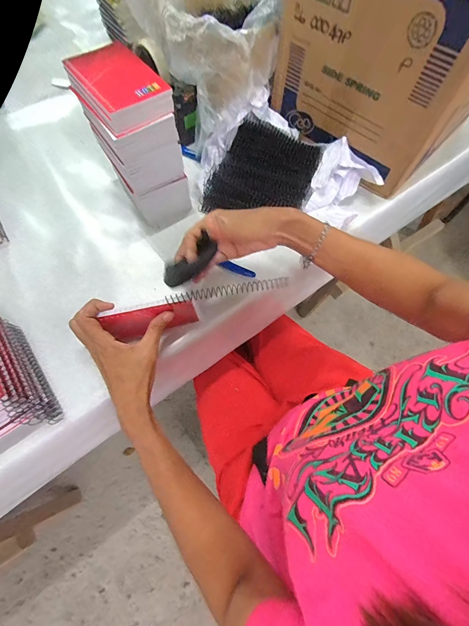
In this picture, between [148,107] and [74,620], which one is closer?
[148,107]

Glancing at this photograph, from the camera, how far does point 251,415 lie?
0.533 m

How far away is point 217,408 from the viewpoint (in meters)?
0.549

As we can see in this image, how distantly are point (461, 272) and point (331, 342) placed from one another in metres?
0.659

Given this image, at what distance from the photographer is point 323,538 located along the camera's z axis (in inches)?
8.17

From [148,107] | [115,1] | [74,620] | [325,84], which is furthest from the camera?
[74,620]

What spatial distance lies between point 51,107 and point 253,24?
41.3cm

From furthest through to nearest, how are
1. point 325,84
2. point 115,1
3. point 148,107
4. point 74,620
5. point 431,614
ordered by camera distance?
1. point 74,620
2. point 115,1
3. point 325,84
4. point 148,107
5. point 431,614

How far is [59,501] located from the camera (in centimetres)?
91.9

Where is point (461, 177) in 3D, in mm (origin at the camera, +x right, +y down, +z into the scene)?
(552, -330, 725)

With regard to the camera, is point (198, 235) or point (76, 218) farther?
point (76, 218)

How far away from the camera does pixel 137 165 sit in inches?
15.33

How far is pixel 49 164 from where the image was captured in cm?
53.4

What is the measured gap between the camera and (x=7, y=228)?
48.0 centimetres

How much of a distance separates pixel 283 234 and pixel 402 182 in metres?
0.285

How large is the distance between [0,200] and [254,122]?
459mm

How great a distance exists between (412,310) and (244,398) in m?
0.316

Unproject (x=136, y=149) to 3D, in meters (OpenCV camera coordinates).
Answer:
(-0.122, -0.205, 0.374)

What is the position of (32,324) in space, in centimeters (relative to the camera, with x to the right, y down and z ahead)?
(-27.9, 1.7, 41.3)

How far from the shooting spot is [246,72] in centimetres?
43.7

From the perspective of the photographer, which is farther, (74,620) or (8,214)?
(74,620)

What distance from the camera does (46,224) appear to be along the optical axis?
48.6cm

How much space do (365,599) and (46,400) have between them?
1.142 ft
